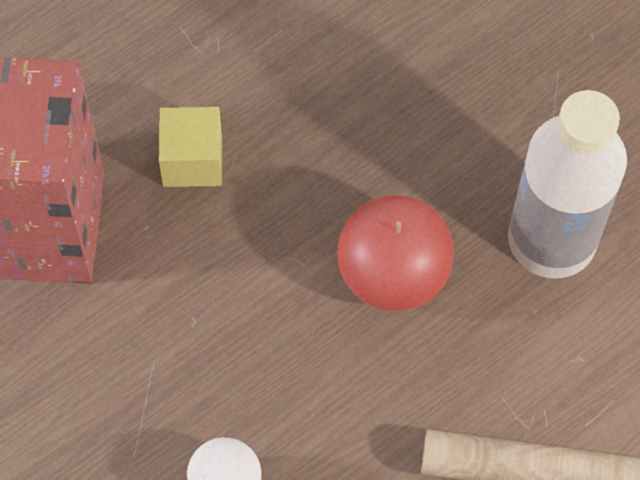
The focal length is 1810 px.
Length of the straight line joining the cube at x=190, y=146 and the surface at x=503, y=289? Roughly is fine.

Just about 20 centimeters.

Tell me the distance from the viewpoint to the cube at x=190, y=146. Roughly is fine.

Somewhere near 104 centimeters.

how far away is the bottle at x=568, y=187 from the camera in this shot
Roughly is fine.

Maybe 95 centimeters.

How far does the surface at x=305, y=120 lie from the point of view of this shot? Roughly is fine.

109 centimeters.

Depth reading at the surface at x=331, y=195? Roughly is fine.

I'd estimate 107 centimeters.

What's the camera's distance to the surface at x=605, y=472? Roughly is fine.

The depth is 97 centimeters.

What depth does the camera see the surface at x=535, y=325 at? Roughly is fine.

I'd estimate 104 centimeters.

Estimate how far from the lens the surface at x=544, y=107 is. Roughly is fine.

About 109 centimeters.

